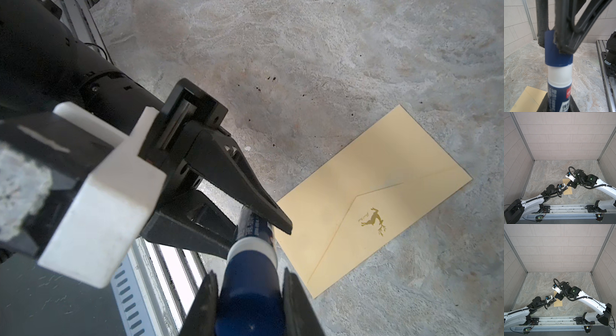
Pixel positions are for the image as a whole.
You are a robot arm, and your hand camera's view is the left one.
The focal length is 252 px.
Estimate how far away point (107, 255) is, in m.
0.07
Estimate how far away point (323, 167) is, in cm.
32.7
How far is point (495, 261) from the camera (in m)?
0.27
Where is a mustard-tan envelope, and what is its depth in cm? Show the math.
Position in the image: (372, 176)
Endpoints: (286, 254), (436, 141)
Span in pixels = √((436 - 286)² + (254 - 141)²) = 188 px
Actual span ≈ 22.1 cm
Distance = focal length · actual span / span in pixels = 252 · 22.1 / 188 = 29.6 cm
